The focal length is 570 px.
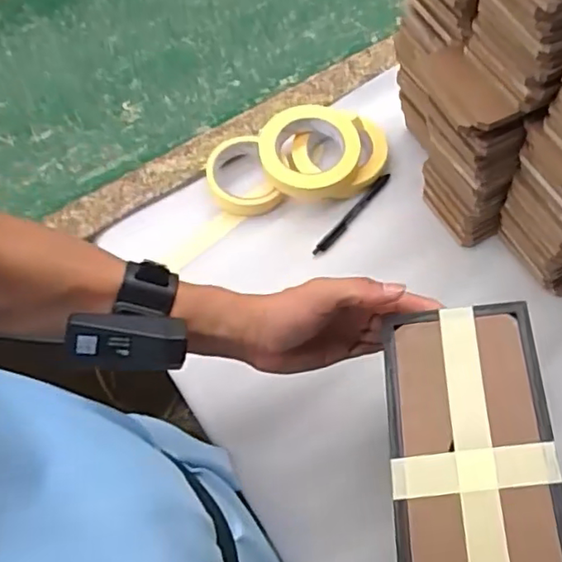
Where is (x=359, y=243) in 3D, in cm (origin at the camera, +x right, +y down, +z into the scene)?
(9.5, -4.6, 65.2)

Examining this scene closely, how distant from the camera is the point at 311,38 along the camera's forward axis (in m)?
0.77

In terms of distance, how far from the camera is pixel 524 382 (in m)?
0.39

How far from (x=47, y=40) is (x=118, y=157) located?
235mm

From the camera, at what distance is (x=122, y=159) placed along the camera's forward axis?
0.73 metres

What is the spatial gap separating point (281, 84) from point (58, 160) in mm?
283

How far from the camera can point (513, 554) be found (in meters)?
0.35

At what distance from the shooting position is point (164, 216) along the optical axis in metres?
0.68

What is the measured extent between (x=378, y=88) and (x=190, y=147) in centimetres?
24.6

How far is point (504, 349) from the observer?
40.1 cm

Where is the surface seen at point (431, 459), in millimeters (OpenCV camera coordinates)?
(105, 118, 385)

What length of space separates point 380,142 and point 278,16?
0.922ft

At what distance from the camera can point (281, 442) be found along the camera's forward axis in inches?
22.06

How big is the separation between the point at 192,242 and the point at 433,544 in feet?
1.38

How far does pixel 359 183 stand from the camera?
0.65 m

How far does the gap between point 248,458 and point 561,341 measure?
0.33 metres

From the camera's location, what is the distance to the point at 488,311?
1.356 ft

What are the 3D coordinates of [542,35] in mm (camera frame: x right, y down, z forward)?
(194, -182, 382)
